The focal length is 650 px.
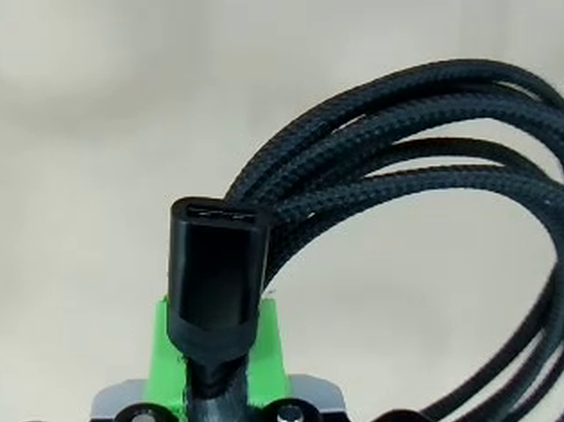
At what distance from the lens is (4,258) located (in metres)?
0.30

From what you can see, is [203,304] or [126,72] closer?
[203,304]

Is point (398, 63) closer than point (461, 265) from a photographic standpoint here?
Yes

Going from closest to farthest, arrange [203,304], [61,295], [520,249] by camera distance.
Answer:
[203,304] < [61,295] < [520,249]

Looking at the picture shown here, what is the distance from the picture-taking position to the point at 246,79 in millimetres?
287

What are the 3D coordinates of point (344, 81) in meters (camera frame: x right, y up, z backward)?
(0.029, 0.059, -0.292)

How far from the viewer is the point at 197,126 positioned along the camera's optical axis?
0.956ft

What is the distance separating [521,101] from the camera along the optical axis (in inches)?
5.08

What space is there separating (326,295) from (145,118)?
0.413 ft

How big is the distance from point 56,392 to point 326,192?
26.2 cm

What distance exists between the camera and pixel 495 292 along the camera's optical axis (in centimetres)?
33.8

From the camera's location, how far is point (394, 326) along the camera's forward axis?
337mm

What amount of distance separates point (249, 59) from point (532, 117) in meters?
0.17

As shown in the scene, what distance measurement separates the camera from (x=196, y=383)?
0.13 meters

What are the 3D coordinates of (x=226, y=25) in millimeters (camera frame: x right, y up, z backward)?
(-24, 82, -278)

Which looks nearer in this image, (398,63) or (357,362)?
(398,63)

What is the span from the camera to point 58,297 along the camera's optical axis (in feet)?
1.02

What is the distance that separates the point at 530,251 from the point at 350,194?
9.46 inches

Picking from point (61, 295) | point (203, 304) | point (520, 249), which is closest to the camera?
point (203, 304)

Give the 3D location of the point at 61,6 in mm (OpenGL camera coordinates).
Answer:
(-97, 91, -266)

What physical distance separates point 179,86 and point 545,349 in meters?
0.19

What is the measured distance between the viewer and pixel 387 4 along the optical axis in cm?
28.3
